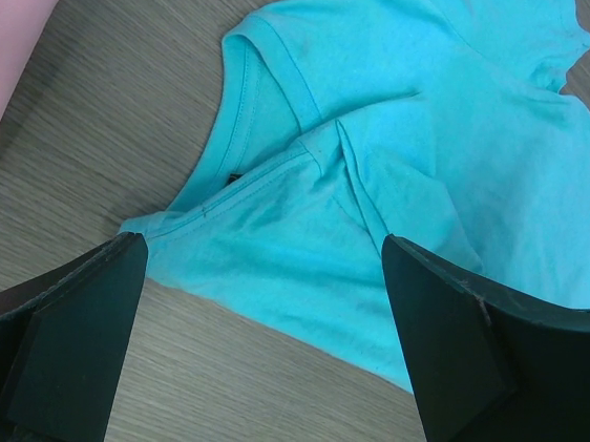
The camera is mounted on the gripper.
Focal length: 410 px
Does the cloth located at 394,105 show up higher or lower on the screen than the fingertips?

The cloth located at 394,105 is higher in the image.

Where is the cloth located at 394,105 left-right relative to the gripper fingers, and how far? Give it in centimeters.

About 8.8 cm to the right.

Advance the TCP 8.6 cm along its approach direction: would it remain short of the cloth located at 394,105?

yes

